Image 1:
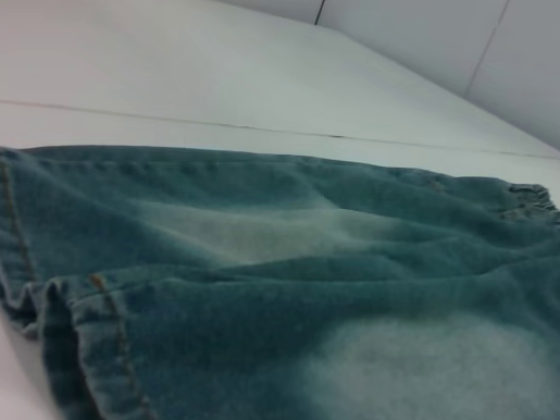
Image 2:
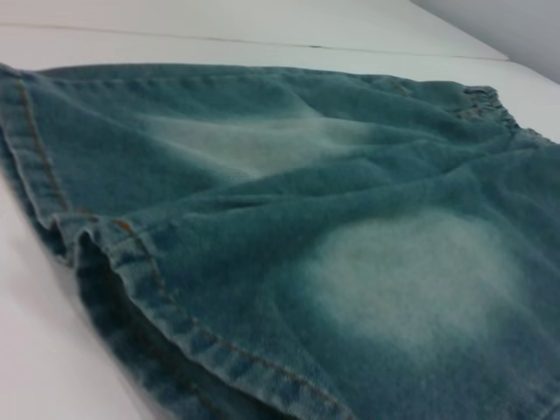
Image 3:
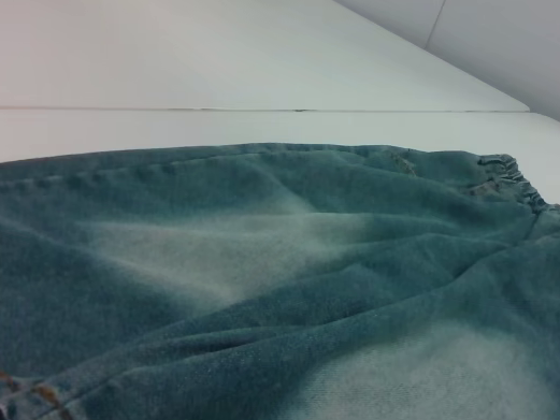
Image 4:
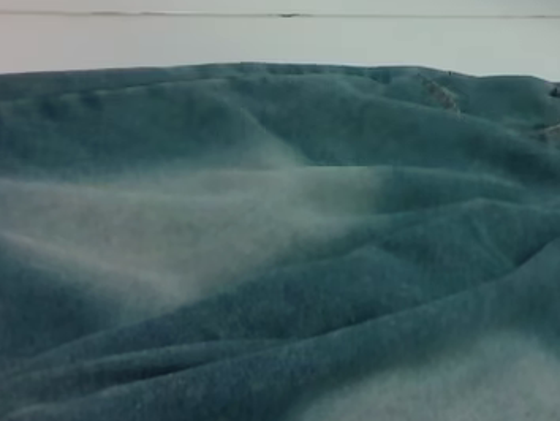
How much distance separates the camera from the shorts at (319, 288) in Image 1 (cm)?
31.3 centimeters
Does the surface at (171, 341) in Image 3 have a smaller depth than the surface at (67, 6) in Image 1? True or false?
true
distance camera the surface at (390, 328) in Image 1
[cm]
32.7 centimeters
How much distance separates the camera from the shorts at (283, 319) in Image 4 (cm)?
29.7 centimeters
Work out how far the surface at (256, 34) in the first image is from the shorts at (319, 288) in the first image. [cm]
82.0 centimeters
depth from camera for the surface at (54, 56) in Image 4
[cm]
46.9 centimeters
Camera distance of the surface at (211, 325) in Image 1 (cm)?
27.0 centimeters
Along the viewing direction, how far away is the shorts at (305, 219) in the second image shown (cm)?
27.7 centimeters
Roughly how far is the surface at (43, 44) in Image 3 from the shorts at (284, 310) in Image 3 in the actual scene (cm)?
40.5 centimeters
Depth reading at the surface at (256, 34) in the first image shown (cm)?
106.8 centimeters
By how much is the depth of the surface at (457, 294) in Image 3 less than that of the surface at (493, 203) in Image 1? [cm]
20.6 centimeters
